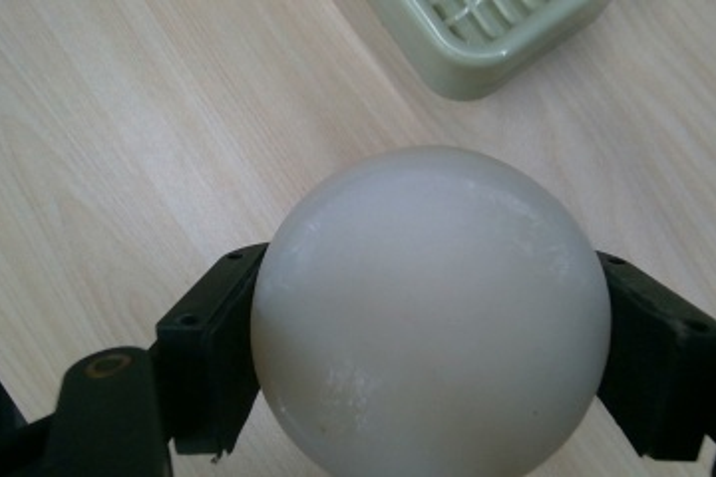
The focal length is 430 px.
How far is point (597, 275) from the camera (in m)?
0.077
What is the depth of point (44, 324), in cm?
18.4
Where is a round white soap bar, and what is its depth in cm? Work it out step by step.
Location: (432, 303)
Opposite edges: (253, 312), (609, 312)
Apparent size = 609 − 253 = 356 px
True size ≈ 6.4 cm
Depth = focal length × true size / apparent size = 430 × 6.4 / 356 = 7.7 cm
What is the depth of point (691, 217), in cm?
17.0
